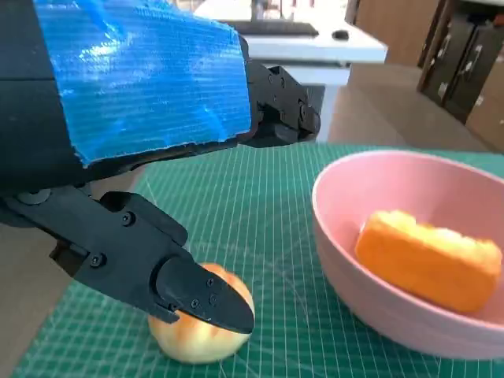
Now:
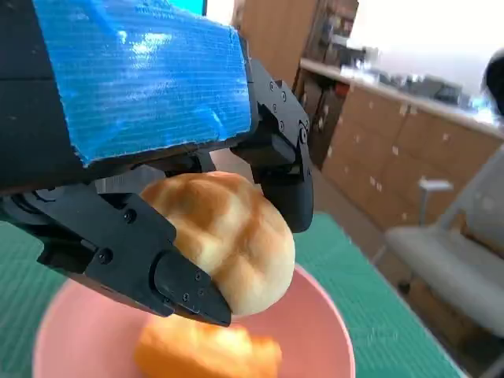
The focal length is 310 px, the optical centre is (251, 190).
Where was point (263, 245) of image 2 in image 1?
out of view
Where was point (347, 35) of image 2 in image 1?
out of view
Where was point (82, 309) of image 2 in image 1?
[322, 206]
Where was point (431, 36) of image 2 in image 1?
out of view
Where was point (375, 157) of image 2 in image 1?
out of view
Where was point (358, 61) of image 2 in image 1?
out of view
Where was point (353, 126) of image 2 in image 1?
out of view
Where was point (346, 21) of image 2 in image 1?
out of view
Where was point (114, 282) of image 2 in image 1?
on the gripper
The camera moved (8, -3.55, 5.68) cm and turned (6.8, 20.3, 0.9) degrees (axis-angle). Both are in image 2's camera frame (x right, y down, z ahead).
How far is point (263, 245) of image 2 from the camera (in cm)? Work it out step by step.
Match in image 1: out of view, so can't triangulate
Depth: about 11.2 cm
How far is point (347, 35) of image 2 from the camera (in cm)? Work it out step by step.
Match in image 1: out of view, so can't triangulate
Depth: about 290.5 cm
